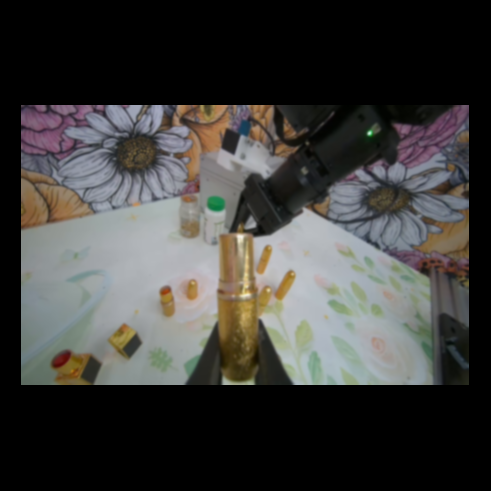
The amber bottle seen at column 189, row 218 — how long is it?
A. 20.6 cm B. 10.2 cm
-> B
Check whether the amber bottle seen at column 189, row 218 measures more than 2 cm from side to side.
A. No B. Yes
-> B
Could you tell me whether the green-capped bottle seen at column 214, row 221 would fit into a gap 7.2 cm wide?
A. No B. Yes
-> B
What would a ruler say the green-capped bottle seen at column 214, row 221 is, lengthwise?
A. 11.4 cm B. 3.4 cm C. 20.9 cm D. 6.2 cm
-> A
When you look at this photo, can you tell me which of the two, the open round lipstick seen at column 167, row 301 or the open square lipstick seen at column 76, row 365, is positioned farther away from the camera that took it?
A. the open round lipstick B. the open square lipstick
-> A
